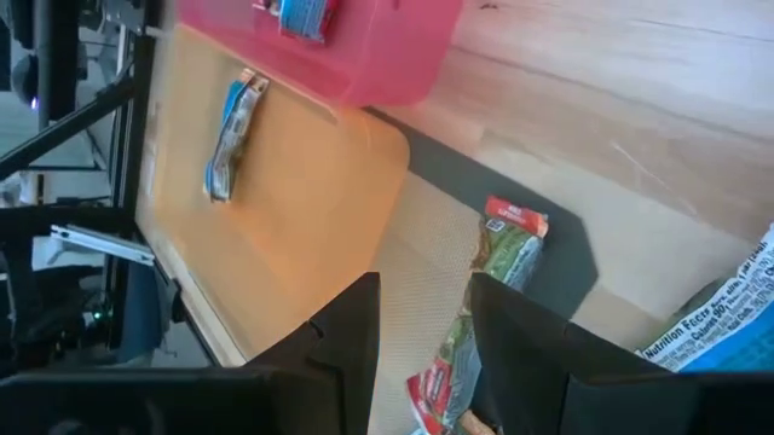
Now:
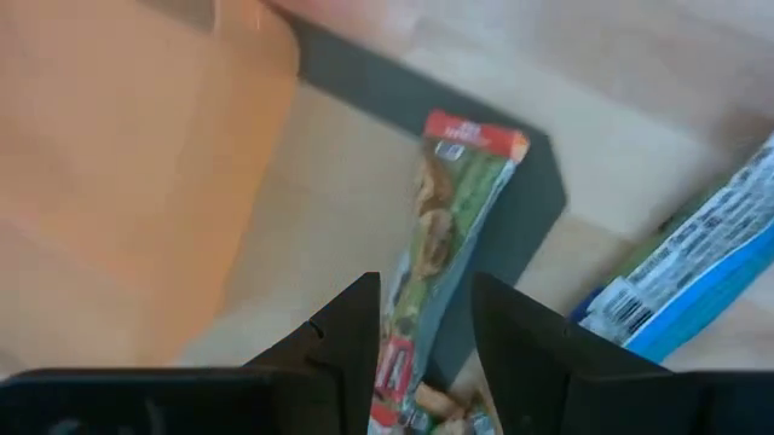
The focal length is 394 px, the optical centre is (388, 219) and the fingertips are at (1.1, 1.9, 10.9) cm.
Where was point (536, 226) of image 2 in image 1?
[572, 295]
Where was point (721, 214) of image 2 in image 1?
[726, 303]
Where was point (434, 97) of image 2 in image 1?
[498, 186]
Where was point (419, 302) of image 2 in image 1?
[455, 337]
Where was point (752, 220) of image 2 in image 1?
[749, 311]
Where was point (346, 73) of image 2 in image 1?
[438, 167]
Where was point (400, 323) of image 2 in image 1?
[442, 349]
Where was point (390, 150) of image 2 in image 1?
[465, 223]
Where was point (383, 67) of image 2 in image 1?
[464, 162]
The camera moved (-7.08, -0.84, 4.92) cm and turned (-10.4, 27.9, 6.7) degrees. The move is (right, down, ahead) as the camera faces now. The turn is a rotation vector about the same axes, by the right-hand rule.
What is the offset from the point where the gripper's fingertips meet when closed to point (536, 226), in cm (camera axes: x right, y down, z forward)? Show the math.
Same point in image 1: (572, 295)
Lens distortion: small
With the camera's turn undone = (572, 295) rotated by (10.4, -27.9, -6.7) degrees = (370, 209)
Parallax in x = 370 − 536 = -166 px
Pixels from centre = 370 − 388 = -18 px
Depth = (focal length × move right − pixels from centre × move ahead) ÷ parallax = (394 × (-7.08) − (-18) × 4.92) ÷ (-166) = (-2789.52 − (-88.56)) ÷ (-166) = -2700.96 ÷ (-166) = 16.3 cm
Right of the camera = (x − centre x) × depth ÷ focal length = (536 − 388) × 16.3 ÷ 394 = 6.1 cm
Down from the camera = (y − centre y) × depth ÷ focal length = (226 − 219) × 16.3 ÷ 394 = 0.3 cm
From the fingertips = (right, down, depth) − fingertips = (6.1, 0.3, 16.3) − (1.1, 1.9, 10.9) = (5.0, -1.6, 5.4) cm
If I closed now, would that point be between the fingertips? no
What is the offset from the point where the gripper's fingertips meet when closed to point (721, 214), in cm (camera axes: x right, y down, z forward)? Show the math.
Same point in image 1: (726, 303)
Lens distortion: small
With the camera's turn undone = (726, 303) rotated by (10.4, -27.9, -6.7) degrees = (477, 198)
Parallax in x = 477 − 721 = -244 px
Pixels from centre = 477 − 388 = 89 px
Depth = (focal length × move right − pixels from centre × move ahead) ÷ parallax = (394 × (-7.08) − 89 × 4.92) ÷ (-244) = (-2789.52 − 437.88) ÷ (-244) = -3227.4 ÷ (-244) = 13.2 cm
Right of the camera = (x − centre x) × depth ÷ focal length = (721 − 388) × 13.2 ÷ 394 = 11.2 cm
Down from the camera = (y − centre y) × depth ÷ focal length = (214 − 219) × 13.2 ÷ 394 = -0.2 cm
From the fingertips = (right, down, depth) − fingertips = (11.2, -0.2, 13.2) − (1.1, 1.9, 10.9) = (10.1, -2.1, 2.3) cm
If I closed now, would that point be between the fingertips? no
